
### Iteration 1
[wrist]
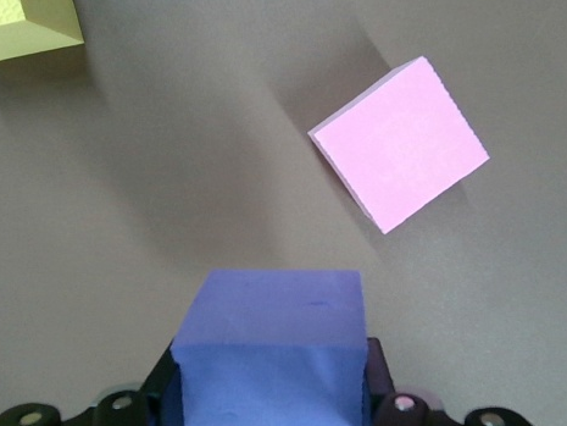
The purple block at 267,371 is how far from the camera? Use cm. ~13.7 cm
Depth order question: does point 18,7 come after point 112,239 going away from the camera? no

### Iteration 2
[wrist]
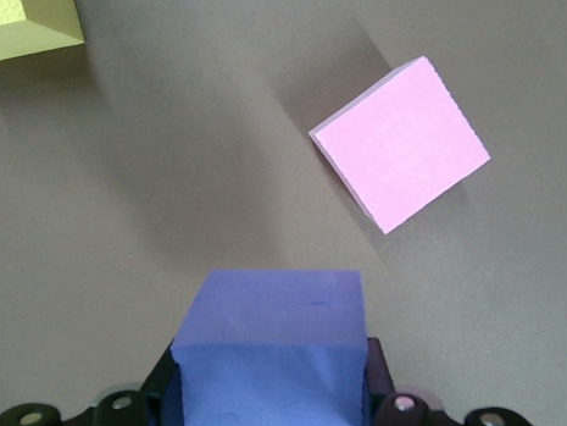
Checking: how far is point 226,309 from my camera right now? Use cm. ~15.6 cm
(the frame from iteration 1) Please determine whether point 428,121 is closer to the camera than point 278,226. yes
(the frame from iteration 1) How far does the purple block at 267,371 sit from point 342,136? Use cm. ~12.1 cm
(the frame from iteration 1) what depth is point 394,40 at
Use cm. ~26.8 cm
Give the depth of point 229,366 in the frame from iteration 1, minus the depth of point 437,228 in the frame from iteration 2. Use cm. -15.0 cm
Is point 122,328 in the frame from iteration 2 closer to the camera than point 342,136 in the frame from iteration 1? no
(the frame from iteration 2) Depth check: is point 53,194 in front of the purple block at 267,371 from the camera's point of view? no
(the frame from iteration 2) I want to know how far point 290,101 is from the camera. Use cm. ~27.5 cm
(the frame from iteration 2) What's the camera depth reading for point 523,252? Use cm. ~28.9 cm
